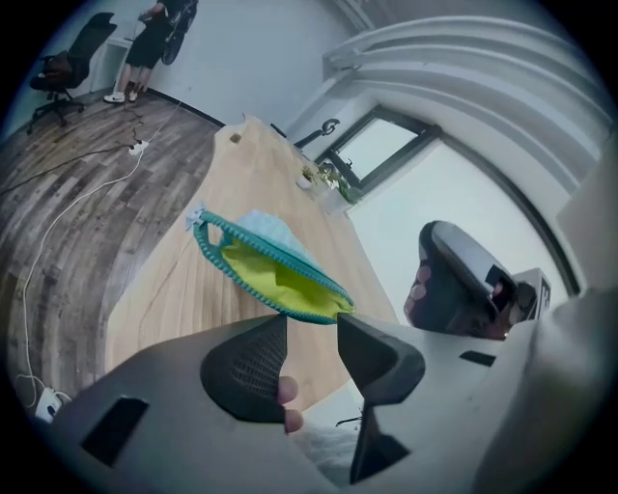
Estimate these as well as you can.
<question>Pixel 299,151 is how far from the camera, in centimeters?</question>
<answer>104.6 cm</answer>
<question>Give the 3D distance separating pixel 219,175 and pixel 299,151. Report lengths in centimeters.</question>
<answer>98.6 cm</answer>
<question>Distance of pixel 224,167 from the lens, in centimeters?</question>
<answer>28.9 cm</answer>
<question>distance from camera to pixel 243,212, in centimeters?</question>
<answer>25.9 cm</answer>
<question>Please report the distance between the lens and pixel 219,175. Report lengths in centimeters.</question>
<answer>26.4 cm</answer>
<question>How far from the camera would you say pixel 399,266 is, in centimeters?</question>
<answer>92.9 cm</answer>
